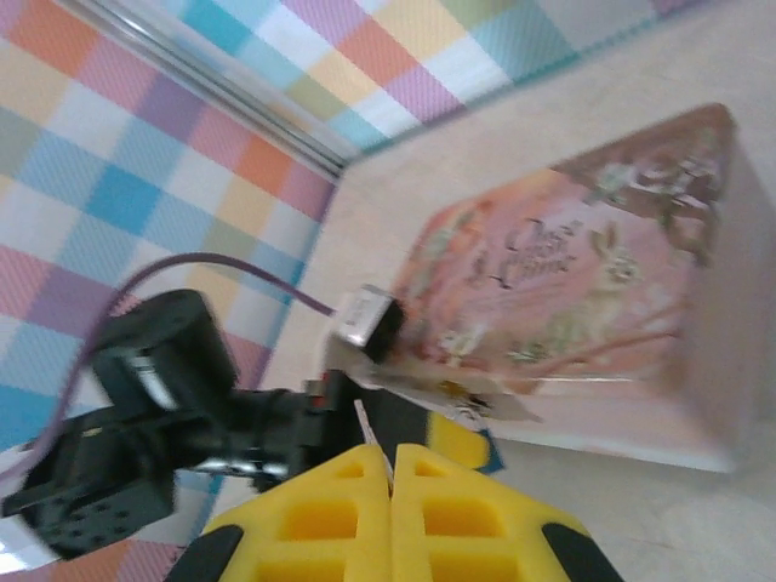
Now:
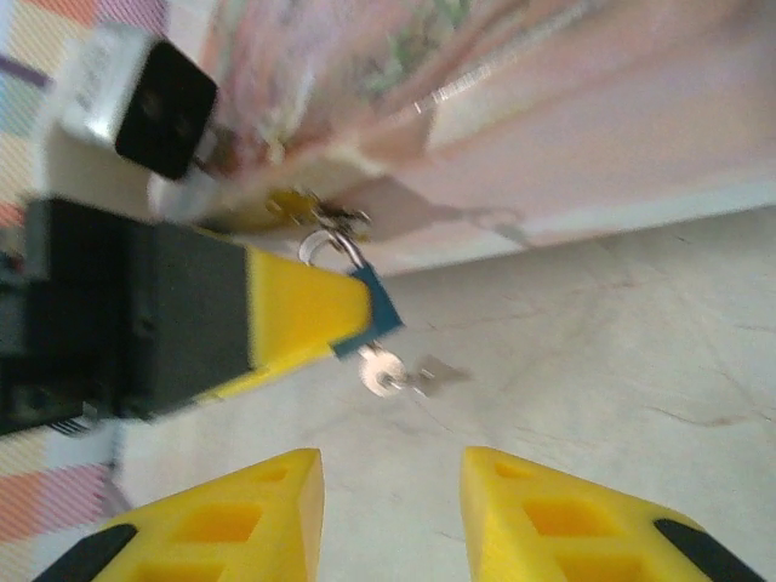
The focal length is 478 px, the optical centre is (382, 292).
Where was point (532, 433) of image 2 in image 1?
out of view
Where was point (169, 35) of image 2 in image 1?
[330, 213]
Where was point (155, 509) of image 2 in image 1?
on the gripper
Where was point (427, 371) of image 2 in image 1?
hidden
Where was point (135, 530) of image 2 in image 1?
on the gripper
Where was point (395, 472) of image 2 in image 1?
out of view
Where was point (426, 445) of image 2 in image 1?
out of view
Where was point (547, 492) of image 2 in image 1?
on the gripper
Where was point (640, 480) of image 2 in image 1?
out of view
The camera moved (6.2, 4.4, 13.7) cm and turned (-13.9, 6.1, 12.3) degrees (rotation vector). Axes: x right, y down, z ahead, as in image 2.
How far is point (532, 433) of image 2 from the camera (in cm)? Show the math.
In image 1: out of view, so can't triangulate
Estimated depth ≈ 19.9 cm
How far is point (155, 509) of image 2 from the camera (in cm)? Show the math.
In image 1: it moves with the camera, so can't triangulate
Estimated depth ≈ 6.9 cm
